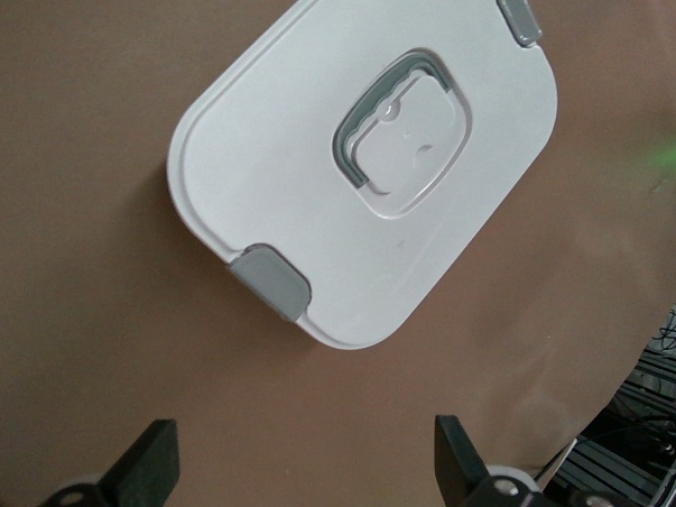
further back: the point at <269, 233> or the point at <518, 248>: The point at <518, 248>.
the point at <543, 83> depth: 402 millimeters.
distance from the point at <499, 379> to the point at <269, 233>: 518 millimeters.
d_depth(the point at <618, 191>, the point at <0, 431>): 351 millimeters.
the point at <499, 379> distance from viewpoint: 674 millimeters.
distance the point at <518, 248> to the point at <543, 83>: 299 millimeters.
